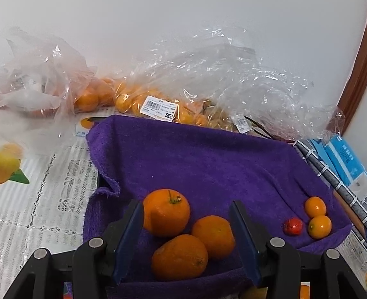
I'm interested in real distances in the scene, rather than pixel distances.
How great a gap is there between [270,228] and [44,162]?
0.277 meters

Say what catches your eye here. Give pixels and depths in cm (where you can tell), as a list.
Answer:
- purple towel (206,162): 28.0 cm
- small red fruit (293,225): 19.4 cm
- checked cloth (357,206)

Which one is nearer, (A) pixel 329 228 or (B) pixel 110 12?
(A) pixel 329 228

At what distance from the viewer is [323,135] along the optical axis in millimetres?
477

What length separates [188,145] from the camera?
28.5 centimetres

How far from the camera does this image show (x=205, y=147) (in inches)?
11.66

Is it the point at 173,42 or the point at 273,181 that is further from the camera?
the point at 173,42

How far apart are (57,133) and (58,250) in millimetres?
167

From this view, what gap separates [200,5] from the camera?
0.330 metres

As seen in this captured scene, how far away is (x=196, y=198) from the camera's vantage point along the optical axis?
21.6 centimetres

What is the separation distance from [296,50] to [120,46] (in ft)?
1.452

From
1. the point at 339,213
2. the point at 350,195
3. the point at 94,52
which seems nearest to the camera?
the point at 339,213

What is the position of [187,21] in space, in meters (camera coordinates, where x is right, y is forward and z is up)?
(0.007, 0.346, 0.262)

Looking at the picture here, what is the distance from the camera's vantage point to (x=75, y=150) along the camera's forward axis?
0.222 metres

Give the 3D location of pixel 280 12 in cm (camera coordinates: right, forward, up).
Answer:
(23.5, 35.6, 33.7)

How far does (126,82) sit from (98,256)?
1.055 feet

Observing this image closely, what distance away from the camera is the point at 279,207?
9.51 inches

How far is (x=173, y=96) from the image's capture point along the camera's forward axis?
346mm
